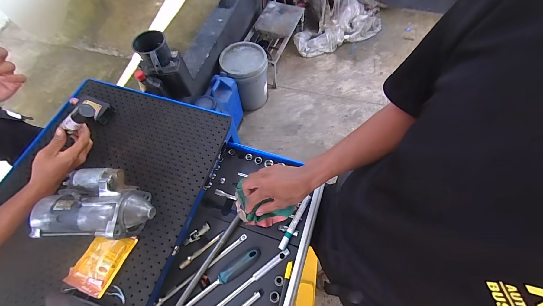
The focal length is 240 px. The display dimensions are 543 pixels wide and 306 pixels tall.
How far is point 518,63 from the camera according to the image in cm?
17.5

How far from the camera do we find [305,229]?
1.809 ft

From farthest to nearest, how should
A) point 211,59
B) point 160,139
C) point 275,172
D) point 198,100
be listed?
point 211,59 > point 198,100 > point 160,139 > point 275,172

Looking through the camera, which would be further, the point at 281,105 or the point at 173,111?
the point at 281,105

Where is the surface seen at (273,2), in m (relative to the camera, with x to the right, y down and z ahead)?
(0.020, -1.244, 1.959)

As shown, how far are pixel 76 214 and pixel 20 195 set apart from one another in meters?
0.17

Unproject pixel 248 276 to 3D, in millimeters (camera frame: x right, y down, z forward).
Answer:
(-51, 277, 533)

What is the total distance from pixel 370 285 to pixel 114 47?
2671mm

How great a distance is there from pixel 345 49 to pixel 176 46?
1.54m

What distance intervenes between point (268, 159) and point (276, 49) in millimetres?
1415

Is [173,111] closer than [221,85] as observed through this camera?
Yes

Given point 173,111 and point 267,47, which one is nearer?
point 173,111

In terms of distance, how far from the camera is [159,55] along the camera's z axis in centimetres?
102.8

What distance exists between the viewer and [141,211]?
18.22 inches

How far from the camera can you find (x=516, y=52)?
176 millimetres

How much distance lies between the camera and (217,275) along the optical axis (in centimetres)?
53.6

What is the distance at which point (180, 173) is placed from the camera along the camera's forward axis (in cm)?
55.9

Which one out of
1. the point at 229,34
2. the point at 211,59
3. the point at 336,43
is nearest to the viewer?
the point at 211,59

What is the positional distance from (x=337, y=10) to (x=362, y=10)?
0.36 metres

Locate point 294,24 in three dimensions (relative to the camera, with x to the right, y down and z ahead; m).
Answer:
(0.180, -1.010, 1.856)

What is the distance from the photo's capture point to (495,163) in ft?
0.60

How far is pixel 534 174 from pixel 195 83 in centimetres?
138.6

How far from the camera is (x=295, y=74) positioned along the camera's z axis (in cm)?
196.3
